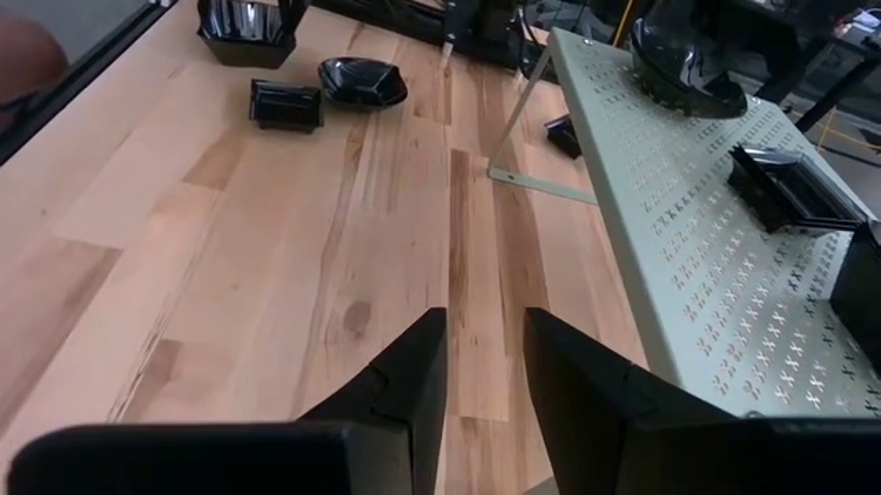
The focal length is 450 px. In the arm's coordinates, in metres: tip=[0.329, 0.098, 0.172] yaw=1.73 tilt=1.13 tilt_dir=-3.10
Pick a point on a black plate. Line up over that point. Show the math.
Black plate: at (362, 81)
Spot straight below the gripper: below the picture
Offset right in the picture: about -0.066 m
Offset up in the picture: about 0.367 m
Picture right, in the arm's axes = (cos(yaw), sin(yaw)) = (cos(1.73), sin(1.73)) = (-0.159, 0.987)
Picture up, in the arm's axes = (-sin(yaw), cos(yaw)) = (-0.987, -0.159)
Move = offset right * picture right + offset up * picture up = -0.066 * (-0.159, 0.987) + 0.367 * (-0.987, -0.159) = (-0.352, -0.123) m
New position = tip + move = (0.329, 0.098) + (-0.352, -0.123) = (-0.023, -0.025) m
Distance to move = sqrt((-0.352)^2 + (-0.123)^2) = 0.373 m
Already lined up (within 0.02 m)? 0.373 >= 0.02, so no
